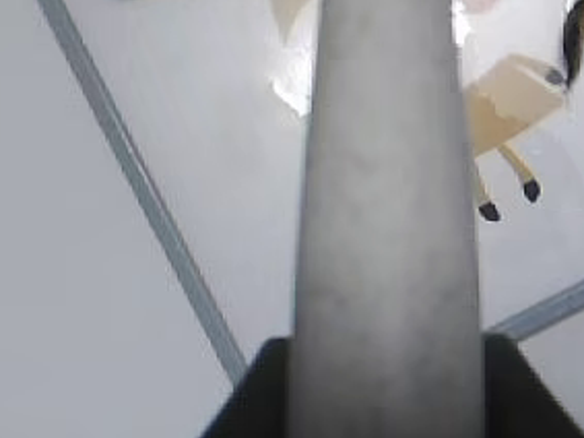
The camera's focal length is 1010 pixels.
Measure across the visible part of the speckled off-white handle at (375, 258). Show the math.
True span ≈ 1.7 cm
Opposite edges: (300, 258), (475, 258)
Apparent span = 475 − 300 = 175 px
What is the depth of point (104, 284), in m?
0.355
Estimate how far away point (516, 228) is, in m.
0.338
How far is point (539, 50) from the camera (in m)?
0.336
